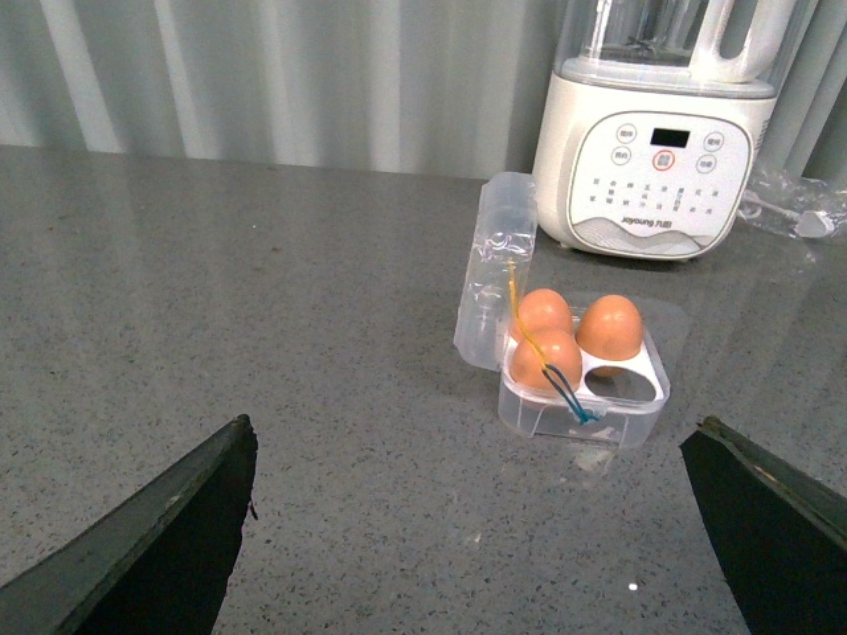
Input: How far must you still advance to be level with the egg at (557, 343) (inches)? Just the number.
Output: 7.3
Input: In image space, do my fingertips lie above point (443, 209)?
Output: no
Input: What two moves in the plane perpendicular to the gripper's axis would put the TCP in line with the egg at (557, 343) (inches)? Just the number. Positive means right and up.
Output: [+2.8, -3.7]
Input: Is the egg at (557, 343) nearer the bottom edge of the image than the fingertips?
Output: no
